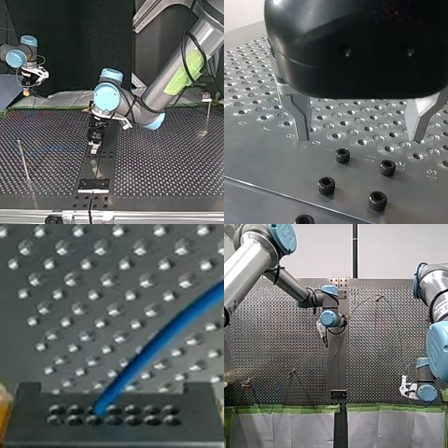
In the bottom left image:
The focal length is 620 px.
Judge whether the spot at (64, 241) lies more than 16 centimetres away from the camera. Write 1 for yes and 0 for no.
1
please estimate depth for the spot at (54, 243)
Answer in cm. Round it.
The camera is 31 centimetres from the spot at (54, 243).
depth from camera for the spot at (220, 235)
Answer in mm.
Maybe 286 millimetres.
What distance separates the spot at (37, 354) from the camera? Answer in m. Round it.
It's roughly 0.37 metres from the lens.
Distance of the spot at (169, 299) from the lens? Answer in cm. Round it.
Around 32 centimetres.
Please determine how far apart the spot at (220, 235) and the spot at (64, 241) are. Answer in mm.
Best guess: 77 millimetres.
